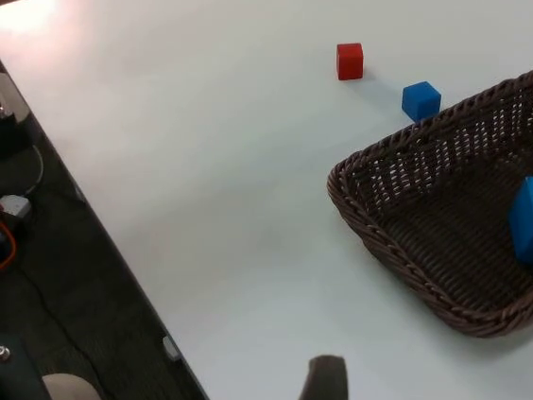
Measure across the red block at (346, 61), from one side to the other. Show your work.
Physical span: about 2.9 cm
Edges: (336, 61), (362, 61)
Span in the image = 362 - 336 = 26 px
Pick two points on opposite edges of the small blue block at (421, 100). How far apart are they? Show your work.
Physical span: about 4.3 cm
Edges: (401, 107), (440, 94)
Span in the image = sqrt((440 - 401)^2 + (107 - 94)^2) = 41 px
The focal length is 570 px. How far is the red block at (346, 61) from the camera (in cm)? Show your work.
Depth = focal length * physical span / span in the image = 570 * 2.9 / 26 = 63.6 cm
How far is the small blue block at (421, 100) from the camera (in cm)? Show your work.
Depth = focal length * physical span / span in the image = 570 * 4.3 / 41 = 59.8 cm
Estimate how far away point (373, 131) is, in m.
0.613
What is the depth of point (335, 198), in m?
0.453
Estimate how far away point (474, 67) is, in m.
0.687
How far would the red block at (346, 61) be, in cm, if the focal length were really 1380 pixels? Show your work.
Depth = focal length * physical span / span in the image = 1380 * 2.9 / 26 = 153.9 cm
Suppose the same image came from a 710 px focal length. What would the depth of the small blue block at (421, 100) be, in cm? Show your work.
Depth = focal length * physical span / span in the image = 710 * 4.3 / 41 = 74.5 cm
